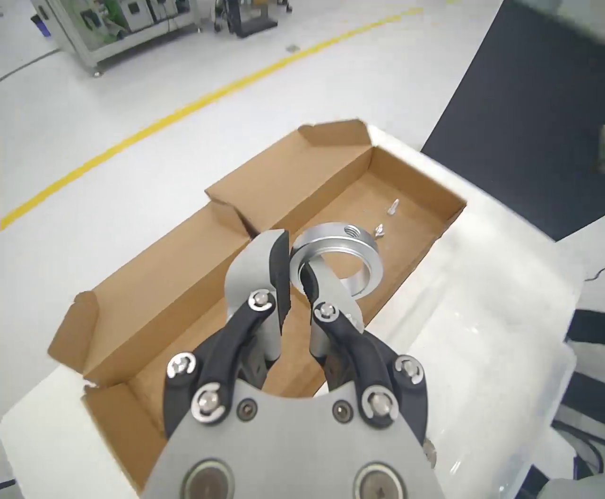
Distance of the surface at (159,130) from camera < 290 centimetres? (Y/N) Y
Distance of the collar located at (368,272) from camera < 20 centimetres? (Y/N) Y
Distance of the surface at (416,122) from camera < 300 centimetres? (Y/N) Y
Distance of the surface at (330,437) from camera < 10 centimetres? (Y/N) Y
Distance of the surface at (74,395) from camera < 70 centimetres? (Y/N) Y
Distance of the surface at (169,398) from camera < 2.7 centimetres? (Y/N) N
